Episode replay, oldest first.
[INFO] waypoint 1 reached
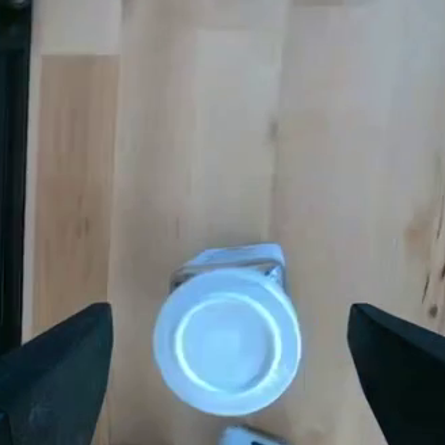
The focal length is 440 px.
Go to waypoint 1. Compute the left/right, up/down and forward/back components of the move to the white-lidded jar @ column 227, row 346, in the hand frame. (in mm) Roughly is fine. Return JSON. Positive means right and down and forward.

{"right_mm": 0, "down_mm": 17, "forward_mm": 15}

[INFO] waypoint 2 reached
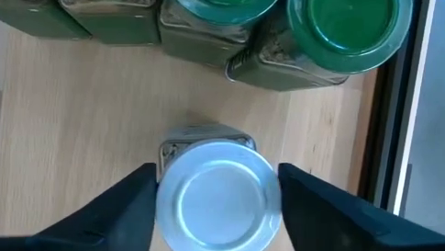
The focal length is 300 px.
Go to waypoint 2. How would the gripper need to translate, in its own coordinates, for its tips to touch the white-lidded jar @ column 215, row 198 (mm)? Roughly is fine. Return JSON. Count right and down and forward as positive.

{"right_mm": -3, "down_mm": 3, "forward_mm": -12}

